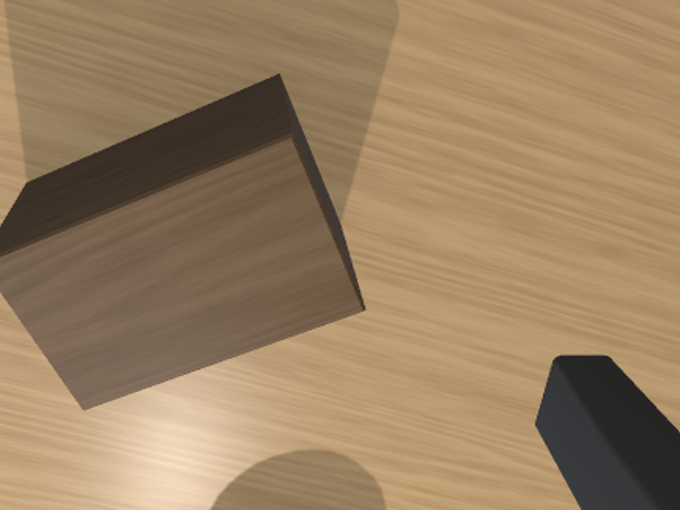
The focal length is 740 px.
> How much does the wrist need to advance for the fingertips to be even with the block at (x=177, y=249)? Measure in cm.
6.2 centimetres
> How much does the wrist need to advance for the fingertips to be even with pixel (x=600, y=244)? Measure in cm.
11.0 centimetres
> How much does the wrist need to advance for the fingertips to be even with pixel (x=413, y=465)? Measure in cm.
11.0 centimetres
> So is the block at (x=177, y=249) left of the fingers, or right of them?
left
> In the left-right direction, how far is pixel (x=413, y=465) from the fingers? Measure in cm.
right 6.8 centimetres
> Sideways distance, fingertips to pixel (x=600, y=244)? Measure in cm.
right 11.4 centimetres
